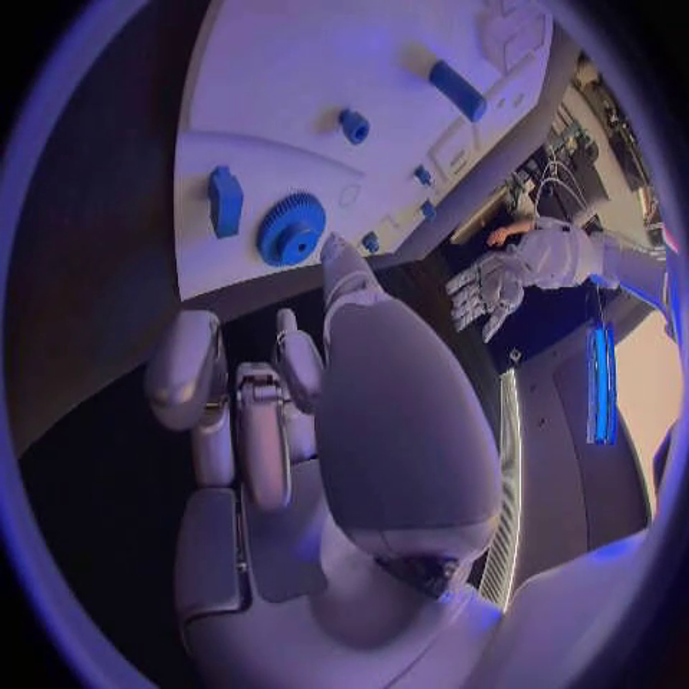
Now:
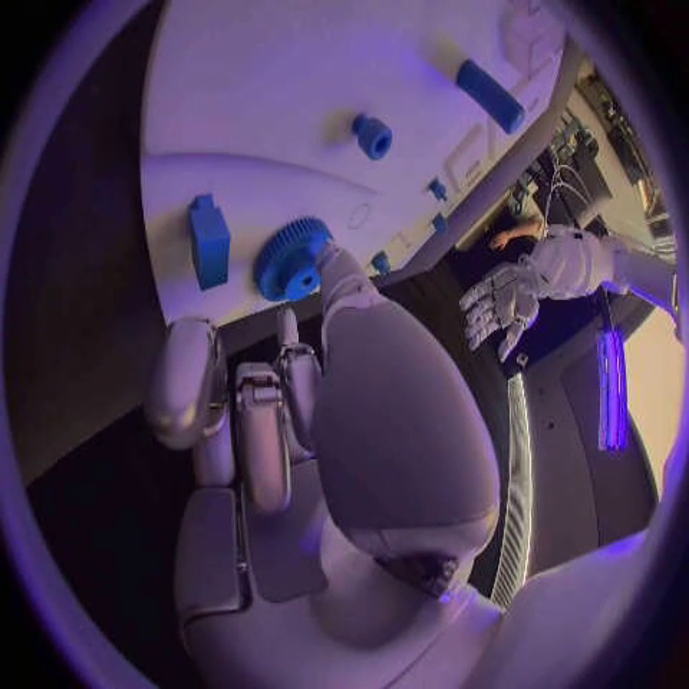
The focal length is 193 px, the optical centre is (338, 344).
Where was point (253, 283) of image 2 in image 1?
[255, 247]
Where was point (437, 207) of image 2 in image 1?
[424, 193]
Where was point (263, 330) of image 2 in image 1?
[262, 298]
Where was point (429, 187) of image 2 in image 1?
[415, 173]
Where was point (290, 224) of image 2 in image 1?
[289, 197]
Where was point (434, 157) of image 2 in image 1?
[416, 145]
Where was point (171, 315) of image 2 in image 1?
[184, 267]
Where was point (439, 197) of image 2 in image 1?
[425, 183]
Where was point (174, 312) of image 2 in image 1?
[187, 265]
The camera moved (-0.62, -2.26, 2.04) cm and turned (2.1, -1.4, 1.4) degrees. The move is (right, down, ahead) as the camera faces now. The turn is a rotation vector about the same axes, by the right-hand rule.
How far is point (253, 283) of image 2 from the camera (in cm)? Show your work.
In image 1: (255, 247)
Lens distortion: too large to triangulate
Depth ≈ 12.8 cm
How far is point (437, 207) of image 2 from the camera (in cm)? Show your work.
In image 1: (424, 193)
Lens distortion: too large to triangulate
Depth ≈ 22.4 cm
